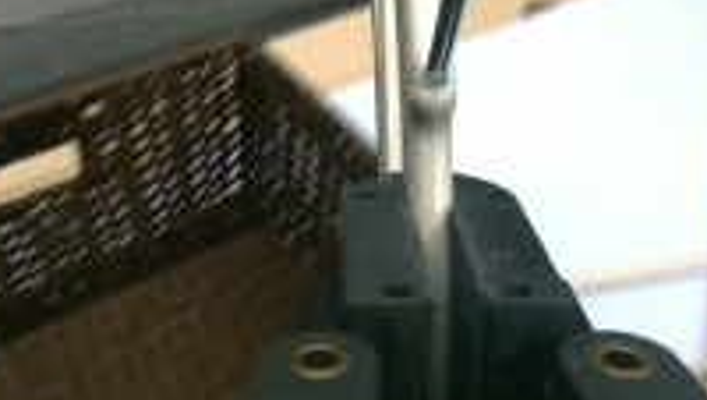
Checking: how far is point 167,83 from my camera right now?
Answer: 35.8 centimetres
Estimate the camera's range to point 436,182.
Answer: 10.3 centimetres
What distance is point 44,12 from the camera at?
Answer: 162.2 centimetres
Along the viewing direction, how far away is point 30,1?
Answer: 164.3 centimetres
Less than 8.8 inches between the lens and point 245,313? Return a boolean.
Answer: false
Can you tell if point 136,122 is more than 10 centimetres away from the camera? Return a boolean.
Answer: true
